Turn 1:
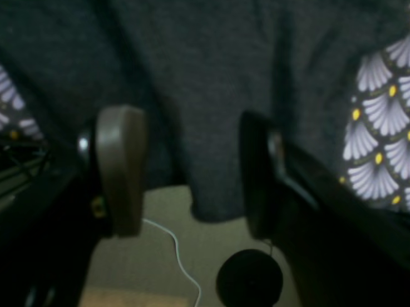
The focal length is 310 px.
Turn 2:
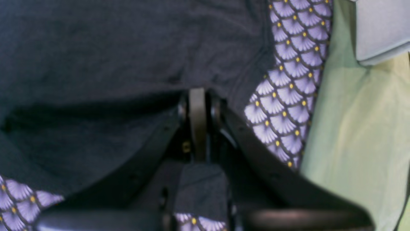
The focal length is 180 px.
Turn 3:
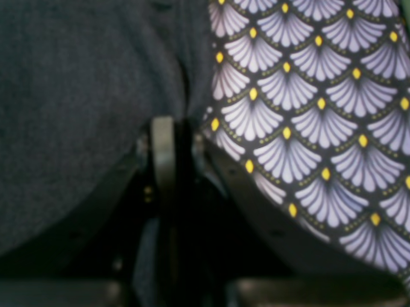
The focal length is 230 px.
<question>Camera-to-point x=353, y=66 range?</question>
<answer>Approx. 14.0 cm</answer>
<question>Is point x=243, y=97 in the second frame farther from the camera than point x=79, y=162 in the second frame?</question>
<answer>Yes</answer>
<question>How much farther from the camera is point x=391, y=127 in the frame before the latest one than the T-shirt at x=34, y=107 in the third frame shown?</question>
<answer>13.0 cm</answer>
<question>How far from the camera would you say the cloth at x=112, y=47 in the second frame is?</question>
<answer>Approx. 20.4 cm</answer>
